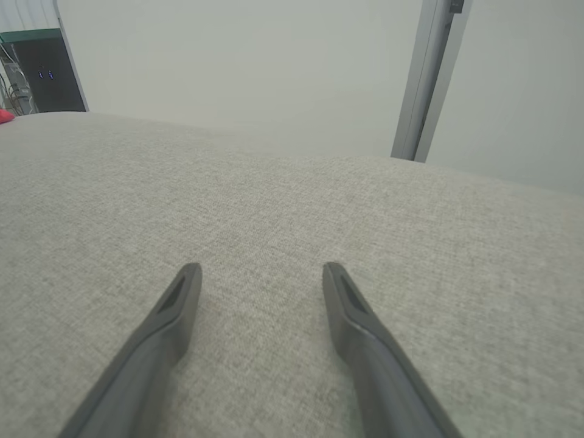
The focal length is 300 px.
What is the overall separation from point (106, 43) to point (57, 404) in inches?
37.40

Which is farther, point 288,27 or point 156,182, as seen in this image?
point 288,27

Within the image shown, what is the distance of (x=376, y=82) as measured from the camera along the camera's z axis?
1.757 feet

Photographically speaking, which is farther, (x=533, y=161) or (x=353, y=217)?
(x=533, y=161)

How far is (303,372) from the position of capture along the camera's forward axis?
8.3 centimetres

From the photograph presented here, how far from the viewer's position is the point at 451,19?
45.4 centimetres

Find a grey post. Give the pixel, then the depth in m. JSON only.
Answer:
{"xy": [430, 79], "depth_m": 0.498}

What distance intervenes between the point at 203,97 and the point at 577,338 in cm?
74.5

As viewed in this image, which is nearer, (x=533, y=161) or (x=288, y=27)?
(x=533, y=161)

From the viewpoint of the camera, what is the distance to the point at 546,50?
1.355 ft

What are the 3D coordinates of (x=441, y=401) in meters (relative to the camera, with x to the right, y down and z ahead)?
(0.039, 0.048, 0.079)

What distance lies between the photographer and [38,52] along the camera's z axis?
1600 millimetres

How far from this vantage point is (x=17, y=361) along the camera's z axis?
0.077m

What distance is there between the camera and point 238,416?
0.071 m

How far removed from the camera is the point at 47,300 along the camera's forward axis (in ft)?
0.320

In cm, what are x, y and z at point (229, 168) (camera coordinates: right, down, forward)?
(-4.4, -3.5, 20.9)

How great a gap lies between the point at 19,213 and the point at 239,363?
154mm

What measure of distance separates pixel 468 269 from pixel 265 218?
9.0 cm
